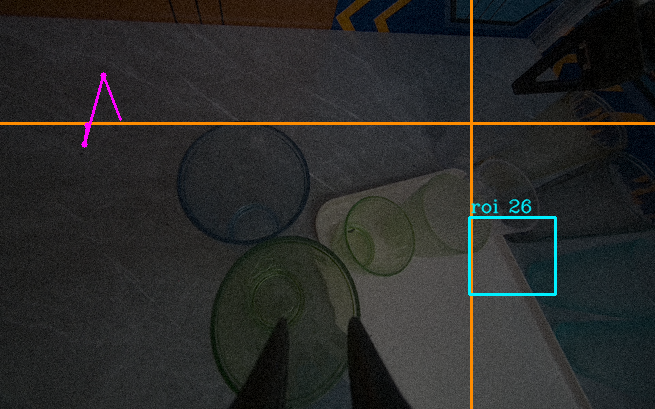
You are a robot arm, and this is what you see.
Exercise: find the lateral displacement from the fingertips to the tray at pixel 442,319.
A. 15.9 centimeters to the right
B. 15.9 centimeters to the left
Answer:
A.
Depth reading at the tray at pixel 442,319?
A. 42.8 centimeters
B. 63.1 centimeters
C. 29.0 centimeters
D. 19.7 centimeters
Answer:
C.
